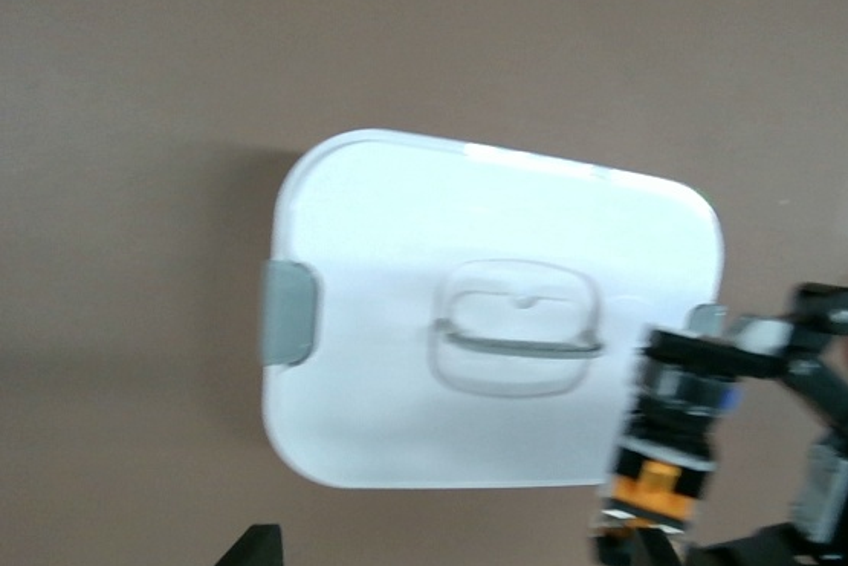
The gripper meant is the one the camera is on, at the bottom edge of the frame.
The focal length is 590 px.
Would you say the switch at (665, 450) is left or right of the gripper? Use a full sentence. Relative to the end effector, the switch at (665, 450) falls on the right.
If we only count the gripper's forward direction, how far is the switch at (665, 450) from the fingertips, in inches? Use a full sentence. Moving straight along its axis, the tool tip reaches the level of the switch at (665, 450) after 0.6 in.
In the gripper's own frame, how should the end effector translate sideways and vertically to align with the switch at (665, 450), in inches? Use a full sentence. To line the gripper up with the switch at (665, 450) in its own frame, it should move 2.4 in to the right and 1.1 in up.
